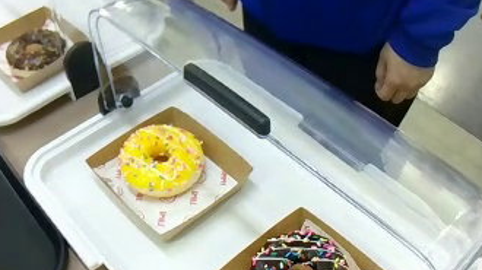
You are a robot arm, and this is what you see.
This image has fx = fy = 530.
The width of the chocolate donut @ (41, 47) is 90 millimeters.
